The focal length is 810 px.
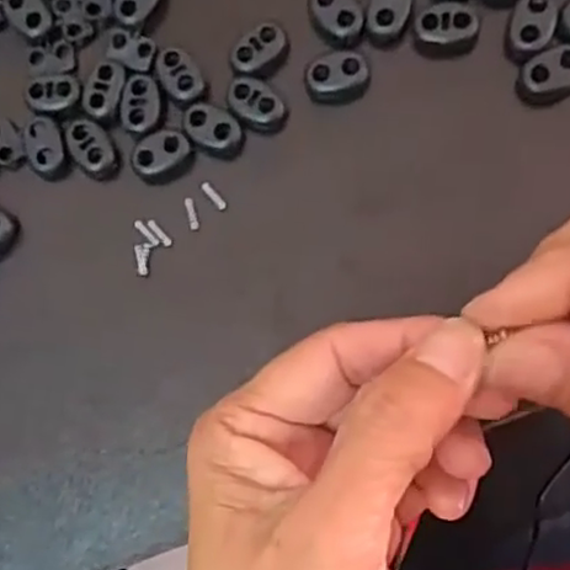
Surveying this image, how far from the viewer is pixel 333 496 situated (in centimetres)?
16.4

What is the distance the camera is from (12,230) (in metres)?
0.298

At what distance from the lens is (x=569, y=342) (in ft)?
0.560

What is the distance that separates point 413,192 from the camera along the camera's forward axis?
0.921 ft

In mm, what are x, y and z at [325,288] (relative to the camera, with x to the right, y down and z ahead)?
(14, 3, 278)

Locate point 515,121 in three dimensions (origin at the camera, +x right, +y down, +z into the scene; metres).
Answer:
(0.078, -0.054, 0.285)

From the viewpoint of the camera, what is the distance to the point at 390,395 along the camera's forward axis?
171 mm

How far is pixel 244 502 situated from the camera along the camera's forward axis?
188 mm

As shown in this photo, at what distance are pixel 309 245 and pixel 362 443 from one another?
0.404 feet

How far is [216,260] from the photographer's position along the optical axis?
11.32 inches

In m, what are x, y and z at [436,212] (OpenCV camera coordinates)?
(0.051, -0.023, 0.279)

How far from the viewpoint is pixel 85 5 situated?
30.8cm

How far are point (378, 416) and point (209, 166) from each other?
15.0 centimetres

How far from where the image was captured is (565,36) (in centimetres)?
27.9
